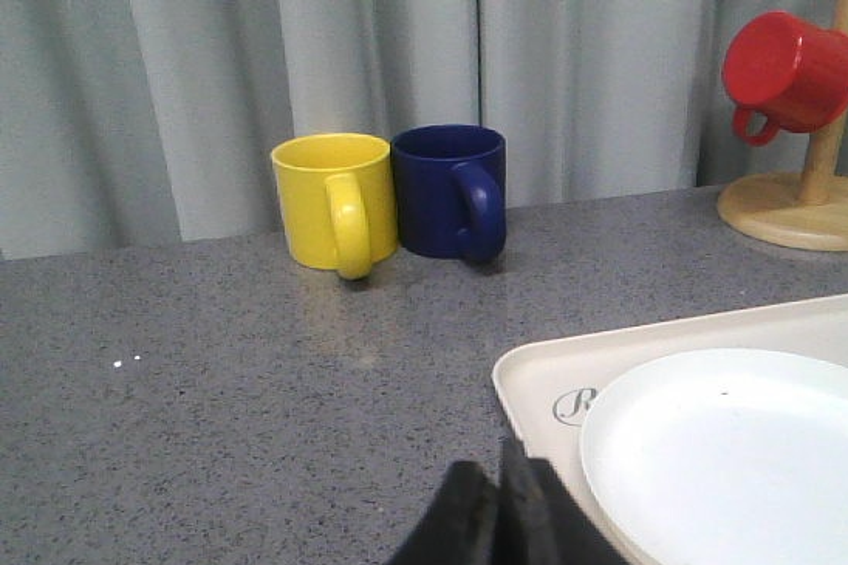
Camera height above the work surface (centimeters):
25.9
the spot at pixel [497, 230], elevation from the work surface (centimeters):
4.1
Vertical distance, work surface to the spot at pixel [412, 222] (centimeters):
2.7
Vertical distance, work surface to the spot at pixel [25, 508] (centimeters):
0.0
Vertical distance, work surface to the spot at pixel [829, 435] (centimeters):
0.0
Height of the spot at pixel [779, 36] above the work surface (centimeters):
15.3
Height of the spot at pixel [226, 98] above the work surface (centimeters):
10.6
